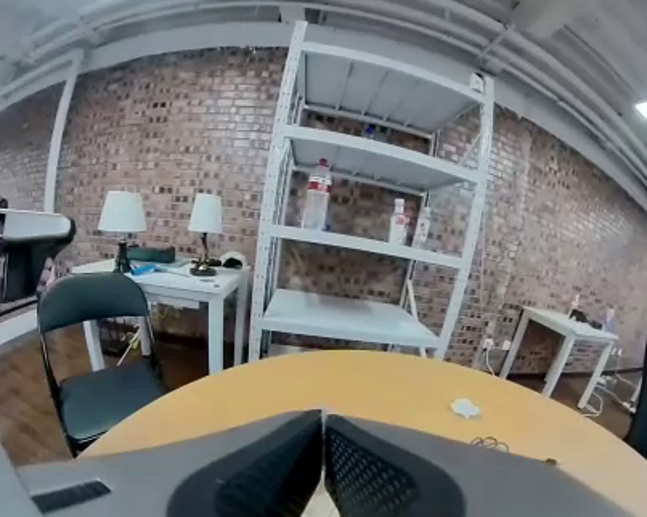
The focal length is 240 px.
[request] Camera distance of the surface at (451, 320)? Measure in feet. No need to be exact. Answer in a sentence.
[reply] Relative to the camera, the surface at (451, 320) sits at a depth of 4 feet.
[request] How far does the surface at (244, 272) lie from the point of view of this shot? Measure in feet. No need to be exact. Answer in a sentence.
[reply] The range from the camera to the surface at (244, 272) is 4 feet.
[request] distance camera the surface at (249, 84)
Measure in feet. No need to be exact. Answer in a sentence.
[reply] In camera coordinates, the surface at (249, 84) has a depth of 5 feet.
